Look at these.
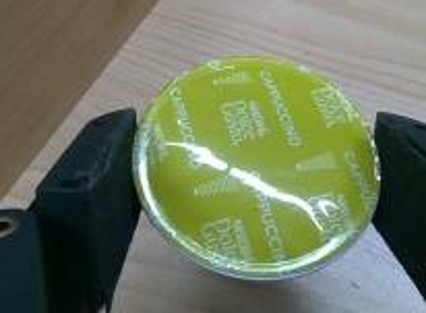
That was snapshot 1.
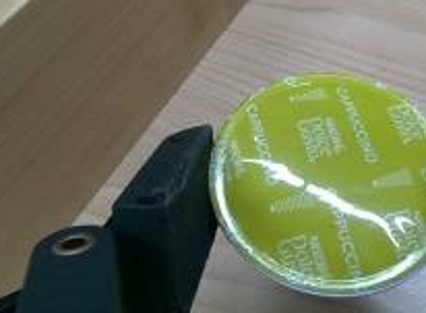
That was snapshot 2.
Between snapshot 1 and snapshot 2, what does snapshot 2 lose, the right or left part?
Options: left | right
right
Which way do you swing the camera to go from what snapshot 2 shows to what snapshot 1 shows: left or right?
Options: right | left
right
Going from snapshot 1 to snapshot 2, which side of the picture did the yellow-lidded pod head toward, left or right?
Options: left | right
right
